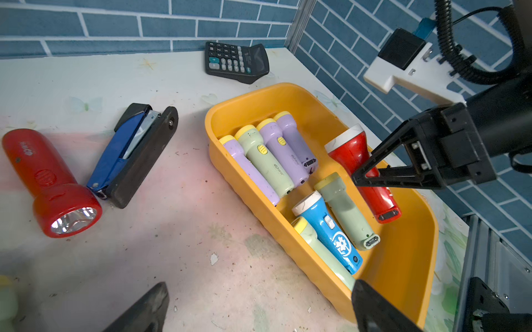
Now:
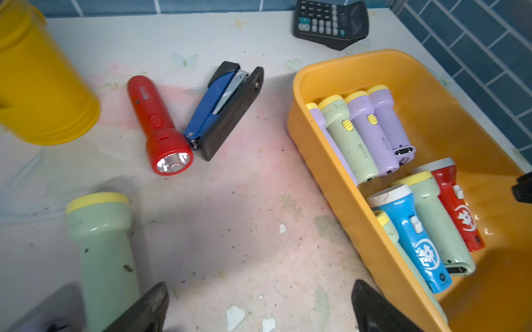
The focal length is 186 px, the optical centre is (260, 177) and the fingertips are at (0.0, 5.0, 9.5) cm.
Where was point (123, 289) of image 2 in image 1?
out of view
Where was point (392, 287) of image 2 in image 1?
[320, 281]
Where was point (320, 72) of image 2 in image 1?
[230, 108]
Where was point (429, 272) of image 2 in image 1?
[346, 258]
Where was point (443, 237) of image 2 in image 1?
[352, 224]
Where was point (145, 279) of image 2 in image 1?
out of view
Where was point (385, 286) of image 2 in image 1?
[316, 280]
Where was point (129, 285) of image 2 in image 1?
out of view
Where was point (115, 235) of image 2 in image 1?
out of view
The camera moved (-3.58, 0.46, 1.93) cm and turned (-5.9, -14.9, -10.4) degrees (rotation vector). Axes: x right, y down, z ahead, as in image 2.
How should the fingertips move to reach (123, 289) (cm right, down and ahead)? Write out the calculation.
Same point in image 1: out of view, so can't triangulate
Depth ≈ 15.3 cm
Right of the camera ≈ -11.2 cm
Down from the camera ≈ 8.6 cm
From the fingertips = (right, down, depth) - fingertips = (-11.2, 8.6, 15.3) - (0.0, 5.0, 9.5) = (-11.2, 3.6, 5.8) cm
Between the fingers? no
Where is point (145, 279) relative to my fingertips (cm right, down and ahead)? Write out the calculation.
Same point in image 1: out of view, so can't triangulate
Depth ≈ 18.3 cm
Right of the camera ≈ -11.2 cm
Down from the camera ≈ 9.4 cm
From the fingertips = (right, down, depth) - fingertips = (-11.2, 9.4, 18.3) - (0.0, 5.0, 9.5) = (-11.2, 4.4, 8.8) cm
Between the fingers? no
